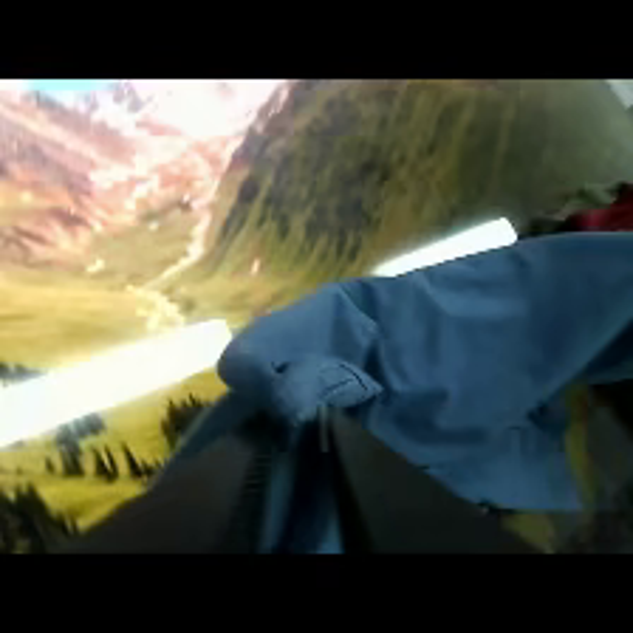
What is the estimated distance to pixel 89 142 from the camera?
0.556 meters

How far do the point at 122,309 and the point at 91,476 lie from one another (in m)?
0.128

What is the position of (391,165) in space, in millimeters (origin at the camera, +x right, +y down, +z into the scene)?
(105, -178, 743)

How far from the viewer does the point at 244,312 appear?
0.568 meters

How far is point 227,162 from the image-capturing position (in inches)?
24.57

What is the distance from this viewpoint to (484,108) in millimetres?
881

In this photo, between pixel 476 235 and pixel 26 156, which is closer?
pixel 26 156

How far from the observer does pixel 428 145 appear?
78.9cm

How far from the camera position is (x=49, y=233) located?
0.507 m

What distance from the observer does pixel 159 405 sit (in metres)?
0.497

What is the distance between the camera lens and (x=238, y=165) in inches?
24.83

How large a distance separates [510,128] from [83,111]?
0.566 m

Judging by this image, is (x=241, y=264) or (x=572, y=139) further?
(x=572, y=139)

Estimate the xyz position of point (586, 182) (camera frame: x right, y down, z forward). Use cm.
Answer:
(39.5, -19.7, 92.0)

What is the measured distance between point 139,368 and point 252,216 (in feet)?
0.623

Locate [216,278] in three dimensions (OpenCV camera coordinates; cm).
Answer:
(-6.6, -4.1, 56.7)

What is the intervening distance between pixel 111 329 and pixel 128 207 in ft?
0.364

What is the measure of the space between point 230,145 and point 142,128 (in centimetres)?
8.5

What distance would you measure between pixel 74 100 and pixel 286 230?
0.694ft

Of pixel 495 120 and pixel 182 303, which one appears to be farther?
pixel 495 120

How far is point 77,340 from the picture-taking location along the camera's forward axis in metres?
0.484
